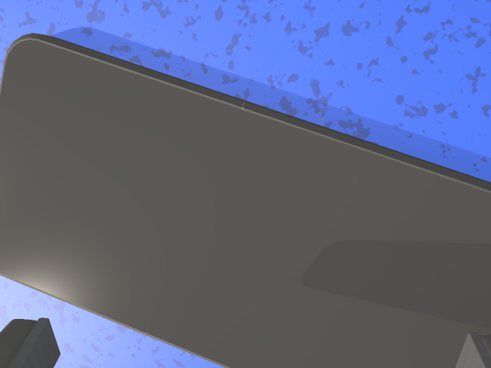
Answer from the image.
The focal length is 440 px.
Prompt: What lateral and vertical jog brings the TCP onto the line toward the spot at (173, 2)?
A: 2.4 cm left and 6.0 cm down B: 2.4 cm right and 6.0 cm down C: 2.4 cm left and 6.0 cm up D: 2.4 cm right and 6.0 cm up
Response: C

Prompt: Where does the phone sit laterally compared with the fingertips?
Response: 0.4 cm left

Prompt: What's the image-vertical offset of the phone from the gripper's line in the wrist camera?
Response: 1.0 cm up

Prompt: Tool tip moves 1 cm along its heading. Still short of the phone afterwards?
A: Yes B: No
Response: A

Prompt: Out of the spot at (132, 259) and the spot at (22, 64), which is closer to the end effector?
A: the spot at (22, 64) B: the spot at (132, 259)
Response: B

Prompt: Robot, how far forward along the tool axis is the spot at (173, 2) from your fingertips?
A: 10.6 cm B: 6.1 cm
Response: B

